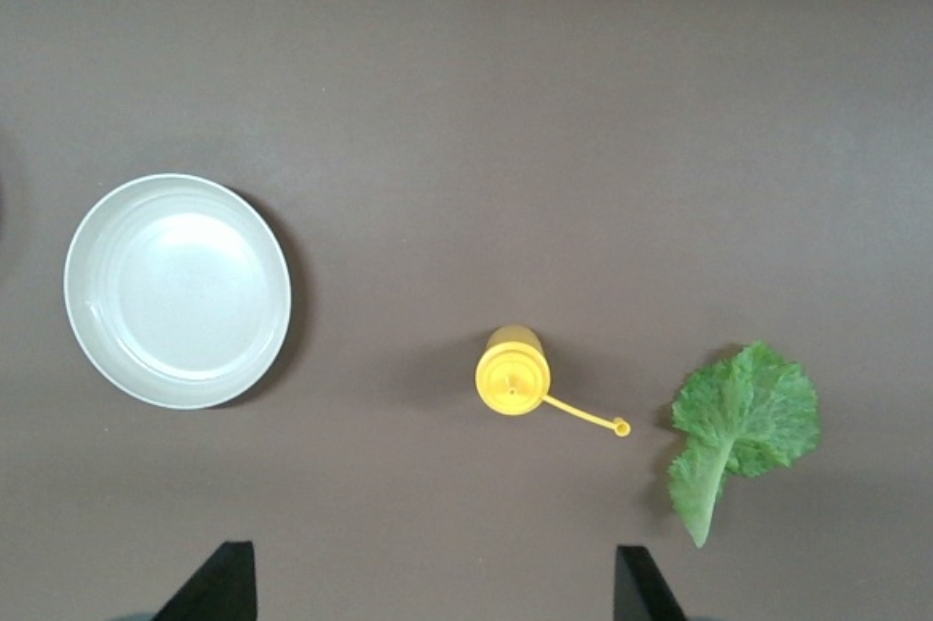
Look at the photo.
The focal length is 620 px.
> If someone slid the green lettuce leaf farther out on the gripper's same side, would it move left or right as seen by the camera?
right
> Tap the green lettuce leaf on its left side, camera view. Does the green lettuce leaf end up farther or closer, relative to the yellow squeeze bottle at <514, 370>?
farther
